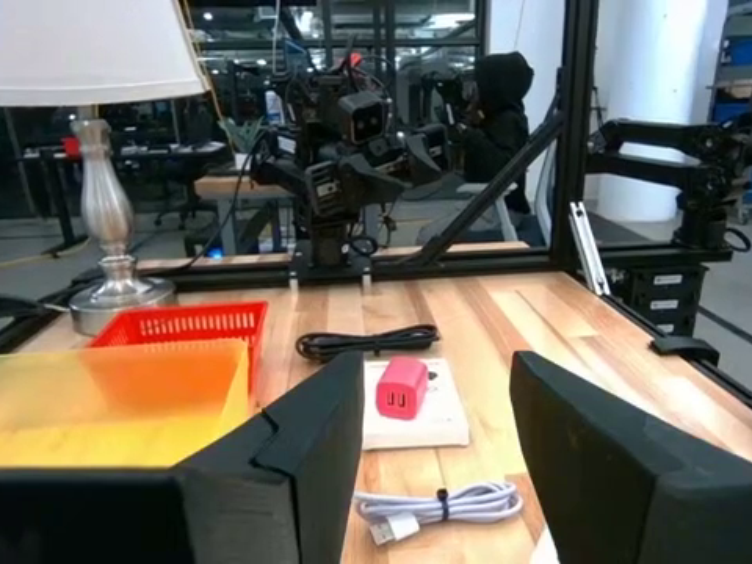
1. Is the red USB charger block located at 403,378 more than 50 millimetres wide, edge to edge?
no
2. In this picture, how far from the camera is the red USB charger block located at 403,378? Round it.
39 centimetres.
